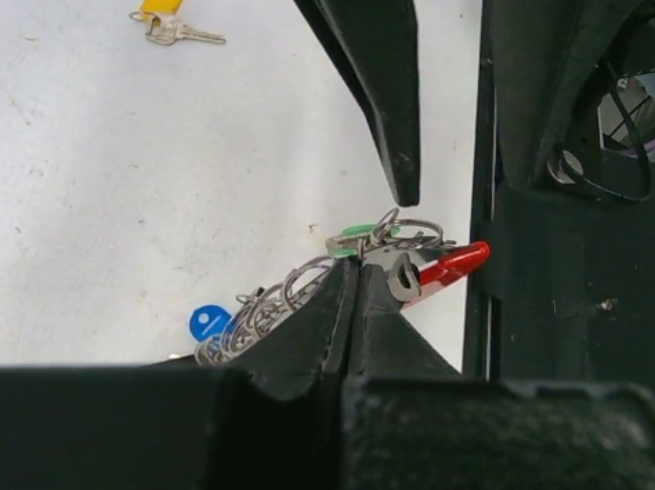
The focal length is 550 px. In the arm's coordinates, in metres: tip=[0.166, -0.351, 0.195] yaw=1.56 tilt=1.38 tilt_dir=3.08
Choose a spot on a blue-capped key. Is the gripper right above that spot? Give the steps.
Blue-capped key: at (209, 322)
Where the gripper would land: (292, 387)
Offset right in the picture ≈ -0.050 m
Offset up in the picture ≈ 0.031 m
Picture right, in the arm's axes = (cos(yaw), sin(yaw)) = (cos(1.56), sin(1.56)) = (0.011, 1.000)
Picture up, in the arm's axes = (-sin(yaw), cos(yaw)) = (-1.000, 0.011)
Move = offset right × picture right + offset up × picture up = -0.050 × (0.011, 1.000) + 0.031 × (-1.000, 0.011) = (-0.032, -0.050) m
New position = tip + move = (0.166, -0.351) + (-0.032, -0.050) = (0.134, -0.401) m
Length of the move = √((-0.032)² + (-0.050)²) = 0.059 m
Lined up (within 0.02 m)? 0.059 ≥ 0.02, so no
